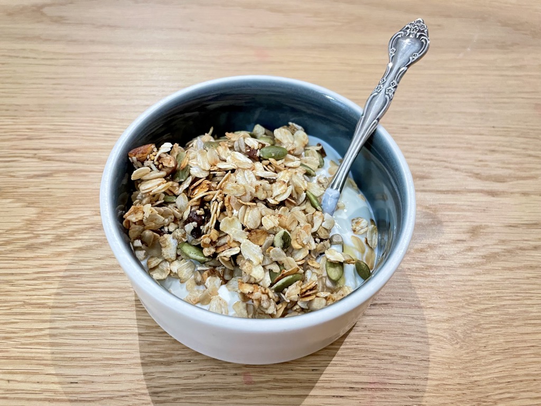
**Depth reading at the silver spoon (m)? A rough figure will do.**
0.27 m

